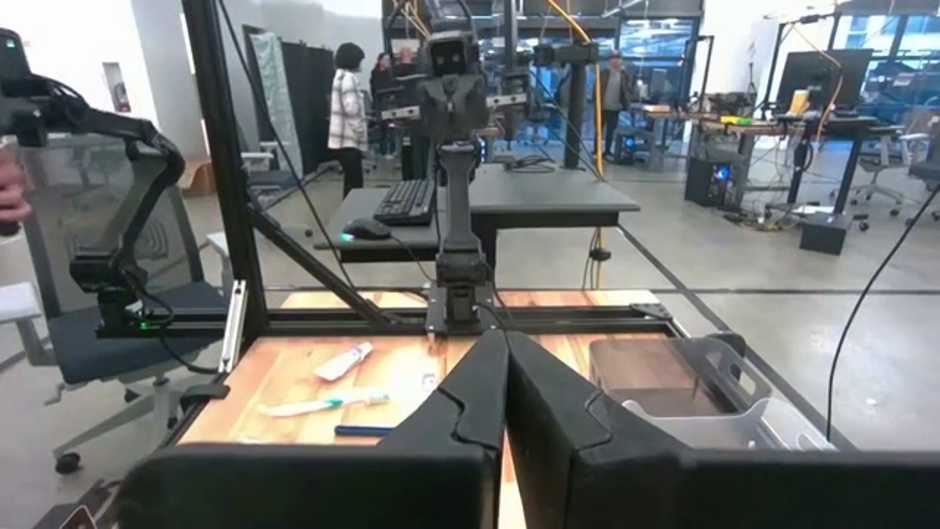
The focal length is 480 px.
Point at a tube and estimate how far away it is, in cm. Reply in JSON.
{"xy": [341, 362], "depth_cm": 74.9}
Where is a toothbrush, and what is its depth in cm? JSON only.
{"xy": [331, 404], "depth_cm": 65.4}
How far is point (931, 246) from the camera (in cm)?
373.2
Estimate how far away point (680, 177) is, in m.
5.826
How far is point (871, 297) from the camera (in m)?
2.937
